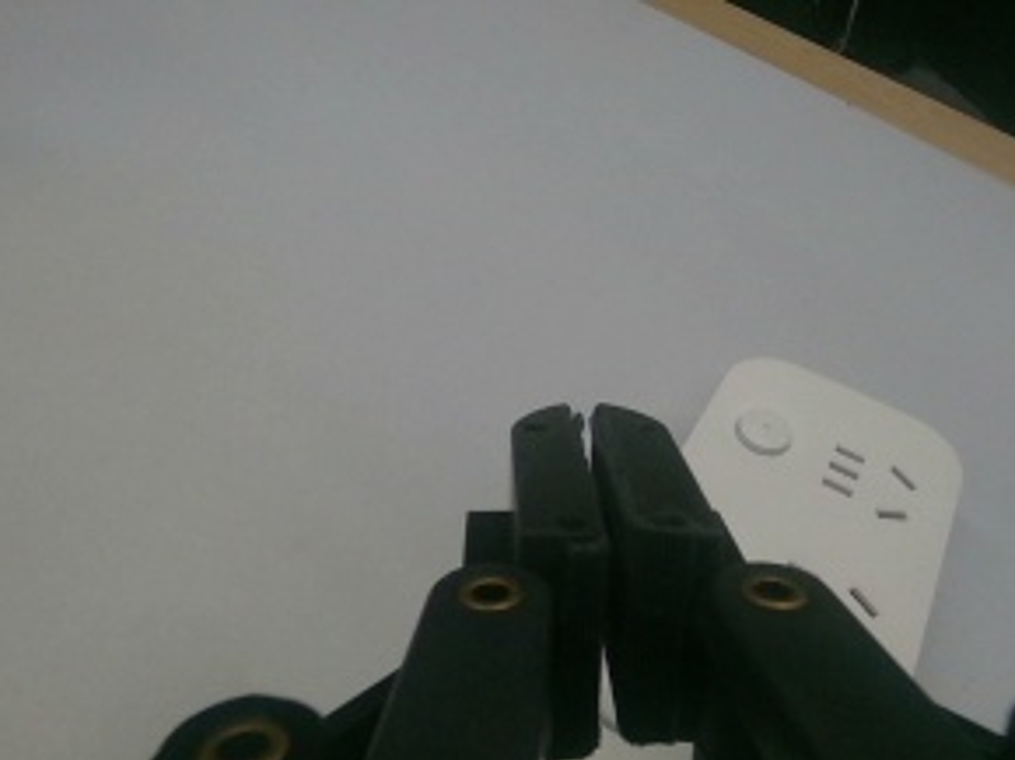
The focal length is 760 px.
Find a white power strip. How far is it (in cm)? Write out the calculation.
Pixel: (827, 474)
Opposite edges: (711, 405), (938, 563)
Span in the image = sqrt((938 - 711)^2 + (563 - 405)^2) = 277 px
Actual span ≈ 6.8 cm
Depth = focal length * actual span / span in the image = 760 * 6.8 / 277 = 18.7 cm
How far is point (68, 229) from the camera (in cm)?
28.2
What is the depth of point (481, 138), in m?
0.35
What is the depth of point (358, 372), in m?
0.25
